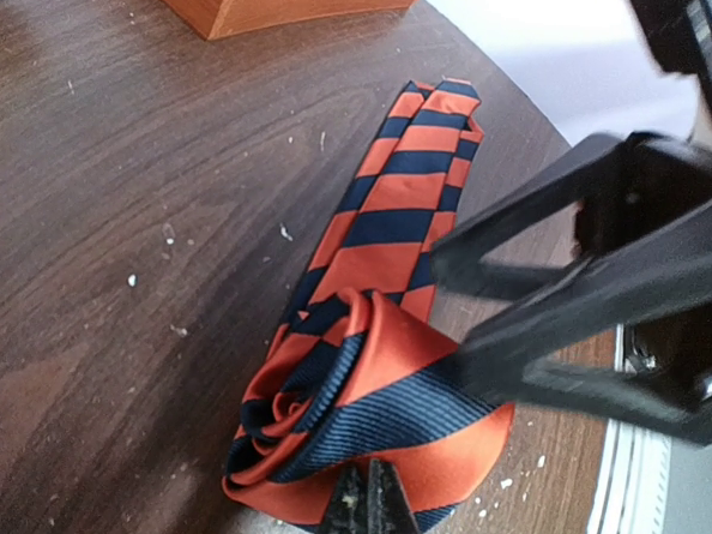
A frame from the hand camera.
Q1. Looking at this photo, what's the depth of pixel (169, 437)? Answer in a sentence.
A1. From the viewpoint of this photo, pixel (169, 437) is 11.1 cm away.

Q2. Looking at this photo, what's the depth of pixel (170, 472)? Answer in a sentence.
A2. From the viewpoint of this photo, pixel (170, 472) is 10.7 cm away.

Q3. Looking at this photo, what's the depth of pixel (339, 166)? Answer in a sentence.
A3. From the viewpoint of this photo, pixel (339, 166) is 20.2 cm away.

